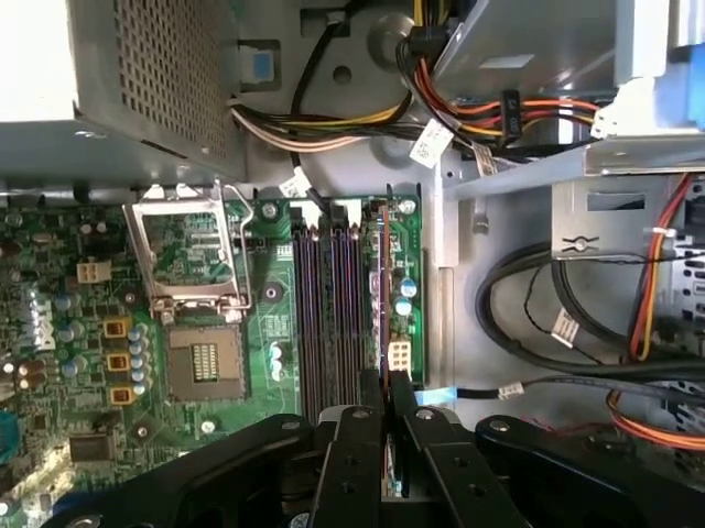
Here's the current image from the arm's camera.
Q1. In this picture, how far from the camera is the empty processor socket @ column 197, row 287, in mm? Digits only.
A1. 223

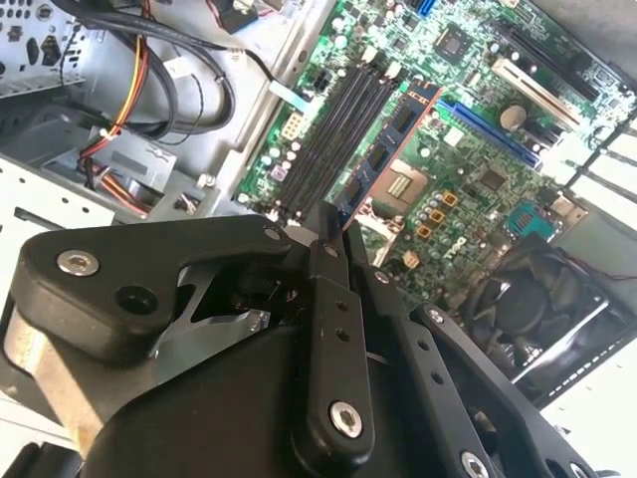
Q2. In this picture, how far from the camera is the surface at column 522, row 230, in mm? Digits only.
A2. 343

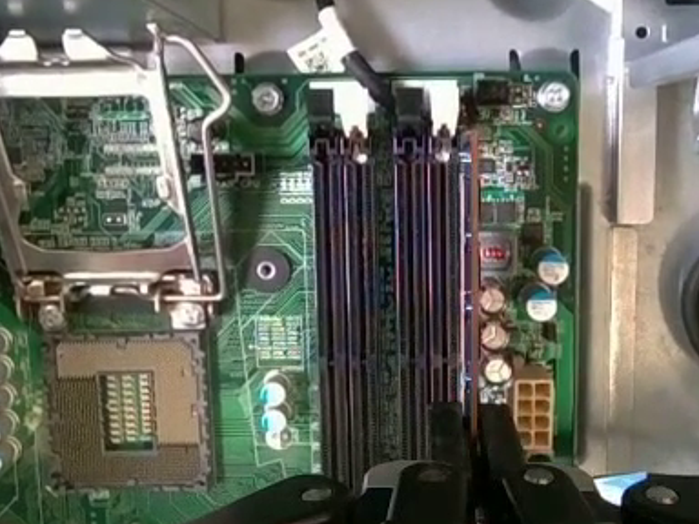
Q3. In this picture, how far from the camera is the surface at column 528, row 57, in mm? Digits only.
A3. 185

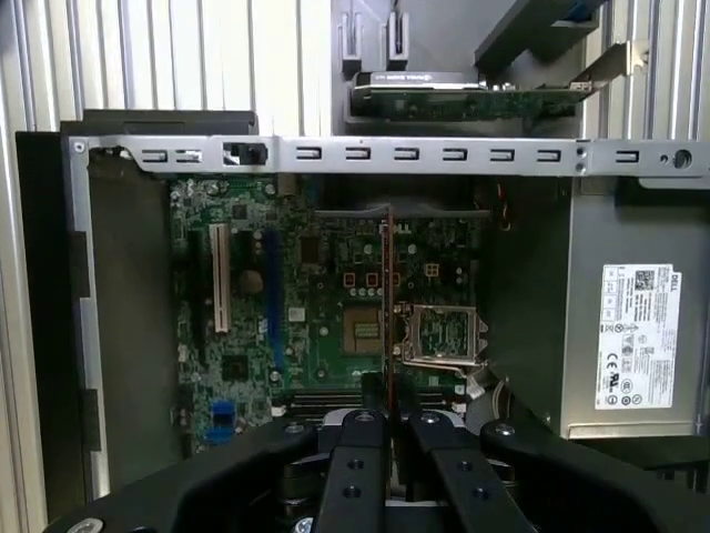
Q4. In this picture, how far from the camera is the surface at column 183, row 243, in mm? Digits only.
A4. 354

